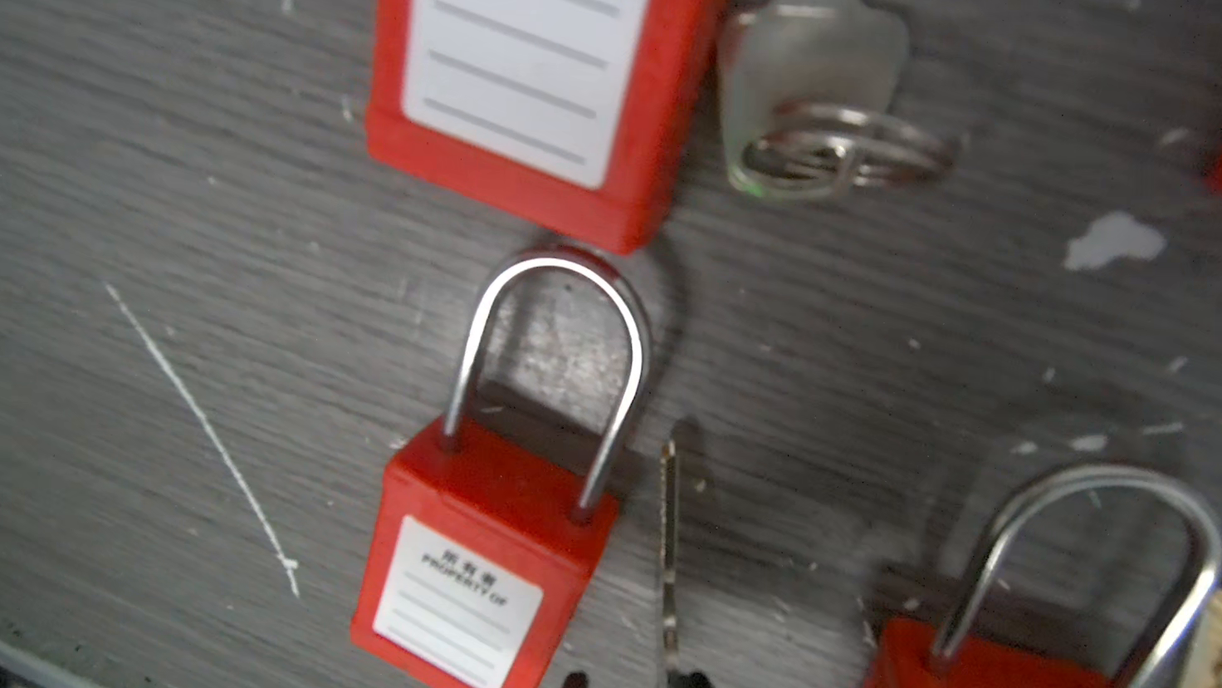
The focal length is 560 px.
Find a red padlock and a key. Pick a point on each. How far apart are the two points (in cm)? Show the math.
Red padlock: pixel (490, 536), depth ~ 9.2 cm
Key: pixel (817, 51), depth ~ 7.3 cm
Gap across the image ~ 8.0 cm
Depth gap = 9.2 - 7.3 = 1.9 cm
Distance = sqrt(gap across the image**2 + depth gap**2) = sqrt(8.0**2 + 1.9**2) = 8.2 cm
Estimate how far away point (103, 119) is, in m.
0.104
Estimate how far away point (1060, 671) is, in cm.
9.6
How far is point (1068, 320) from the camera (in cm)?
8.0
